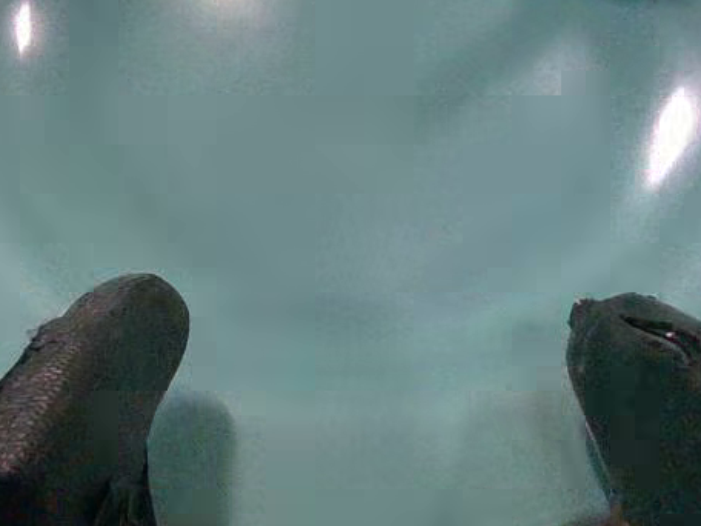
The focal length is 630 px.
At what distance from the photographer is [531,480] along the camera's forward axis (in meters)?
0.103

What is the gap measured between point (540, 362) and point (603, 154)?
0.049m

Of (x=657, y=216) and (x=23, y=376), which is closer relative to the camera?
(x=23, y=376)

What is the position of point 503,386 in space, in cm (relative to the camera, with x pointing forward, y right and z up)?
(11.3, 2.7, -2.2)

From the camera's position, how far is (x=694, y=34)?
0.140 meters

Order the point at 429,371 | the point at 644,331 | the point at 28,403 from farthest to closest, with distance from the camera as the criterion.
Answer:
the point at 429,371 > the point at 644,331 > the point at 28,403

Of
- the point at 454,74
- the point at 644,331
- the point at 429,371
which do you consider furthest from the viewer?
the point at 454,74

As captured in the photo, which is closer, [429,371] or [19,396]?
[19,396]

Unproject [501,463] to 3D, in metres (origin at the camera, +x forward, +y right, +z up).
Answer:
(0.105, 0.025, -0.033)

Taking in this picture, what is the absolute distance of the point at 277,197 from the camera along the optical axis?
0.448ft

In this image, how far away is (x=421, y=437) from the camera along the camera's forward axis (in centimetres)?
10.9

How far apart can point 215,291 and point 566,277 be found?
6.9 cm

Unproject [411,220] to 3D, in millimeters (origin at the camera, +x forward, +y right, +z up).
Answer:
(133, 13, 9)

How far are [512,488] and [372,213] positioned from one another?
0.061m

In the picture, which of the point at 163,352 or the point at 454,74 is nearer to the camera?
the point at 163,352

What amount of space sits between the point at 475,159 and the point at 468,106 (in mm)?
13

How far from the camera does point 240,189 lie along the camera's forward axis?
0.138 m

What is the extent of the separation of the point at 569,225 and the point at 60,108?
0.117 m

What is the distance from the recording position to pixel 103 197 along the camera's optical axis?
0.137 metres

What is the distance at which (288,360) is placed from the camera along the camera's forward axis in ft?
0.393

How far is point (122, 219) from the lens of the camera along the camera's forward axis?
0.135 metres

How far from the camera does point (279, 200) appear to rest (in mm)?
136
